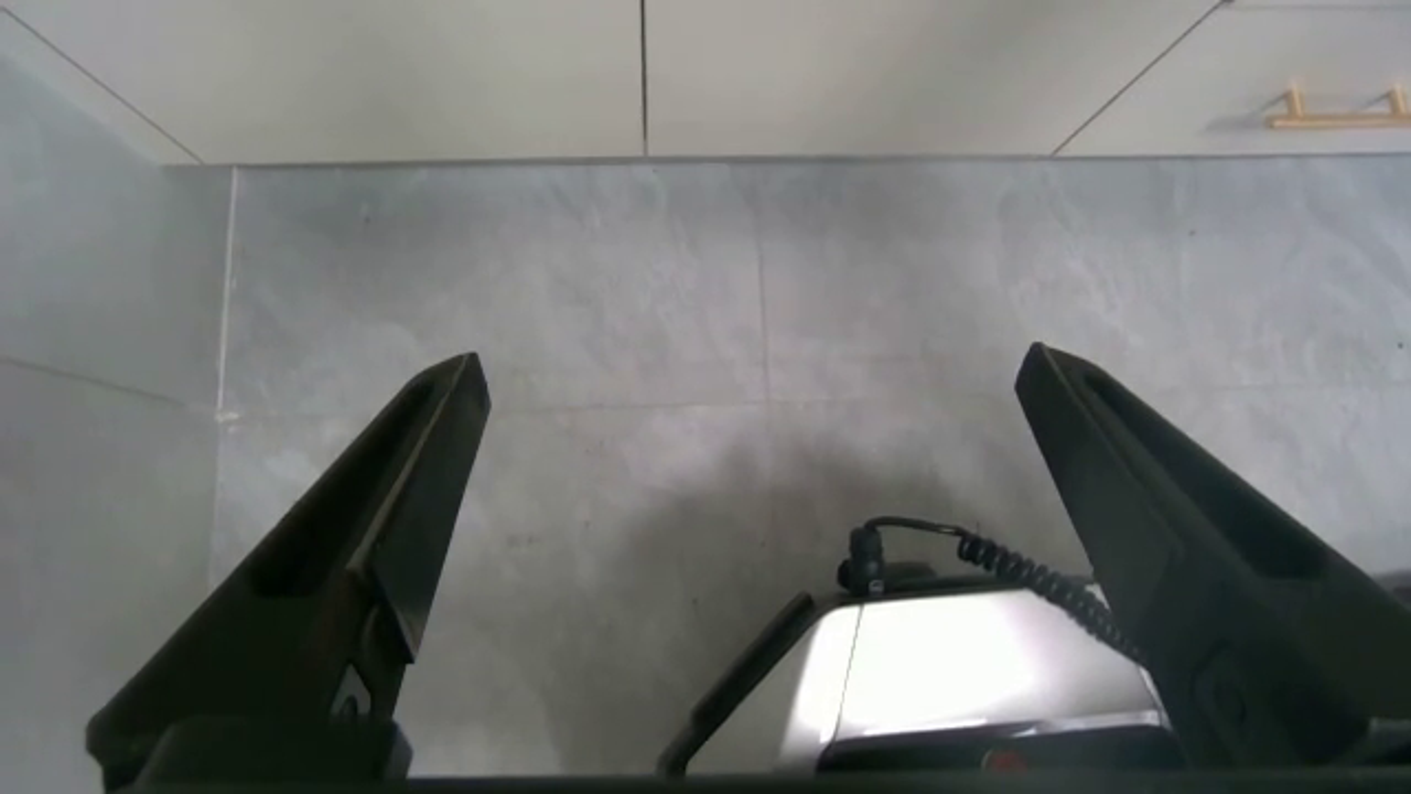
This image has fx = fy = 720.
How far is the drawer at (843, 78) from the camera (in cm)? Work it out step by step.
Physical size: about 40.6 cm
Opposite edges: (649, 78), (1132, 78)
Apparent size = 1132 - 649 = 483 px
Depth = focal length * physical size / apparent size = 720 * 40.6 / 483 = 60.5 cm
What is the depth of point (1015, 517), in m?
0.731
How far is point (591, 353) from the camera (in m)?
0.745
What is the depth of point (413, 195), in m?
0.755
